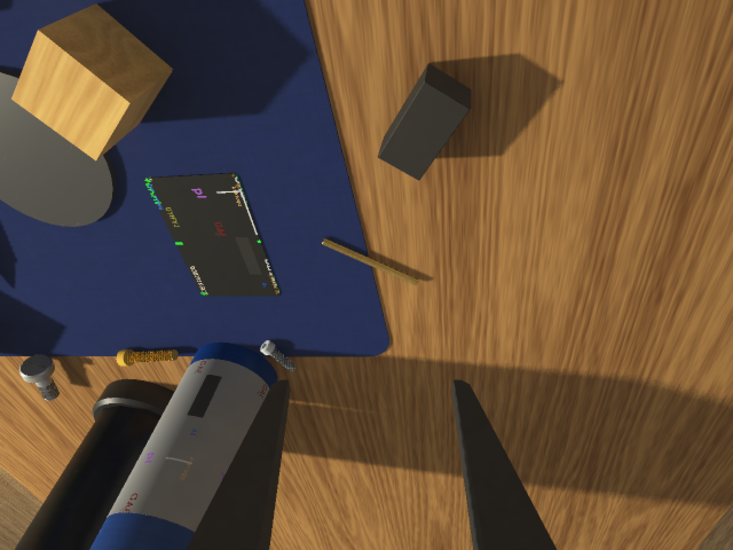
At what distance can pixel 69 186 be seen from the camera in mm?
270

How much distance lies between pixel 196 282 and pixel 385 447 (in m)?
0.209

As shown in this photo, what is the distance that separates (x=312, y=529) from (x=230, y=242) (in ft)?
1.342

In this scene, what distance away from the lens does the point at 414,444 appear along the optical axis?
0.397 meters

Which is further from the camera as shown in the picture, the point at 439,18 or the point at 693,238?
the point at 693,238

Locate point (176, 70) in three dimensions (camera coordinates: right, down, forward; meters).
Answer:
(-0.084, -0.091, 0.220)

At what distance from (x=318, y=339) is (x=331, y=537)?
0.345 m

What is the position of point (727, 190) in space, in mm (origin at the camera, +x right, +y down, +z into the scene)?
(158, -37, 216)

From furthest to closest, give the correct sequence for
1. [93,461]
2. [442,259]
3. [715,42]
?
[93,461], [442,259], [715,42]

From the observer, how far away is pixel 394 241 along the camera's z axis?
0.264 metres

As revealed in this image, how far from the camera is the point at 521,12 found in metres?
0.184

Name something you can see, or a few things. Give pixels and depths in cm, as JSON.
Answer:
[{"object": "card", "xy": [214, 233], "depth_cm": 27.9}, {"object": "bottle", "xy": [189, 450], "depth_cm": 28.7}, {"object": "coaster", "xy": [48, 169], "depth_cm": 26.4}, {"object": "block", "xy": [425, 122], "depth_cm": 19.7}, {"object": "bolt", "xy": [277, 354], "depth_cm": 33.7}, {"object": "cube", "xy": [89, 79], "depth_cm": 18.9}]

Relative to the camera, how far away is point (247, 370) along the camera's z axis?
33.7cm

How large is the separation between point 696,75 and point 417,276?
153mm

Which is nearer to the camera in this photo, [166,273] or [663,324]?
[663,324]

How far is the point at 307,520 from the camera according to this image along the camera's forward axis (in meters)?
0.539

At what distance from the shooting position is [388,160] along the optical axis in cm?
21.1

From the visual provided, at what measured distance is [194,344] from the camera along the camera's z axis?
0.355 meters
